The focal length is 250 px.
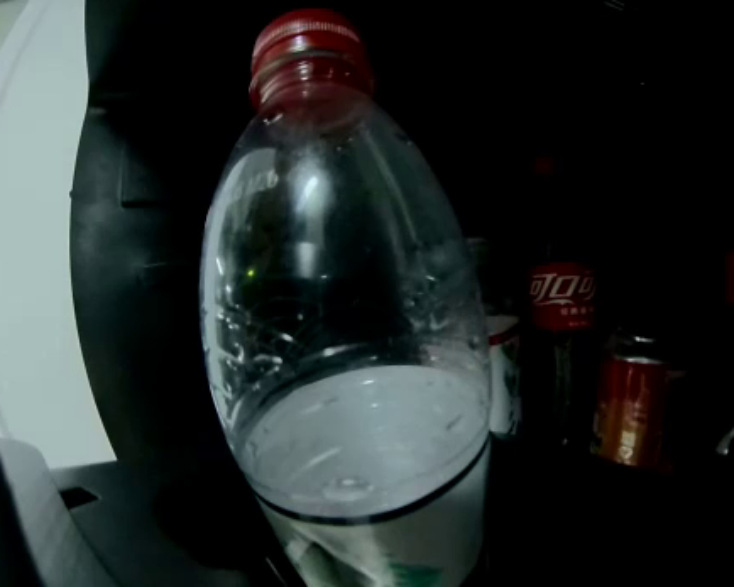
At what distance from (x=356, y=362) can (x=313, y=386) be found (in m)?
0.015

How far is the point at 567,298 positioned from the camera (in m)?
0.139

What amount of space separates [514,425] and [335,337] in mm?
160

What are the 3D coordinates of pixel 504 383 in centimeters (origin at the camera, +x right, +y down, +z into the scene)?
(8.7, 5.8, 14.4)

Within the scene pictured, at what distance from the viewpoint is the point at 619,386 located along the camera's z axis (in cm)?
9.5

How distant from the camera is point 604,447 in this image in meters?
0.099

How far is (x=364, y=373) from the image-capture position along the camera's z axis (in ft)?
0.233

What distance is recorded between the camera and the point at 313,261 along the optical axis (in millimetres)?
72

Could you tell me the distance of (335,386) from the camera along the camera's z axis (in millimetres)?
71

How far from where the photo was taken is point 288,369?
7.2 cm

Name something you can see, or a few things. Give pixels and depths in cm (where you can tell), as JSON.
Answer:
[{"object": "clear water bottle", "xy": [345, 371]}, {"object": "red can", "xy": [631, 410]}, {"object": "cola bottle", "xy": [560, 337], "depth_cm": 14.1}]

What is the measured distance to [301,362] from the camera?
0.234 ft

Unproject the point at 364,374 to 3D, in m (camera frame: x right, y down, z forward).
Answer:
(-0.001, 0.023, 0.071)
